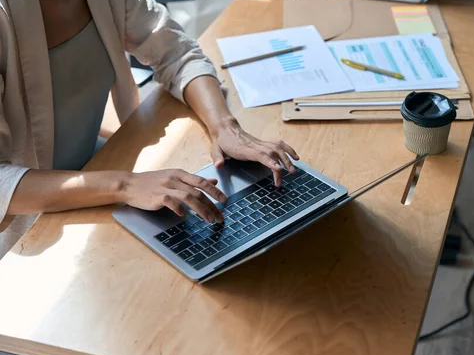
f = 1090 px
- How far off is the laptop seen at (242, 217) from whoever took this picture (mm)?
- ~1673 mm
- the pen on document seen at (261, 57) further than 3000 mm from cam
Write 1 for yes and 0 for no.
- 0
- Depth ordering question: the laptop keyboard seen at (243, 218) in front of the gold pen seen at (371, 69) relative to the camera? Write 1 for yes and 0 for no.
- 1
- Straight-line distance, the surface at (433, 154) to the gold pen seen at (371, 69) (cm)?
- ~26.3 cm
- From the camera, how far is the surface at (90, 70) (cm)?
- ~200.9 cm
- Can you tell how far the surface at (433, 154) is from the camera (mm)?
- ~1850 mm
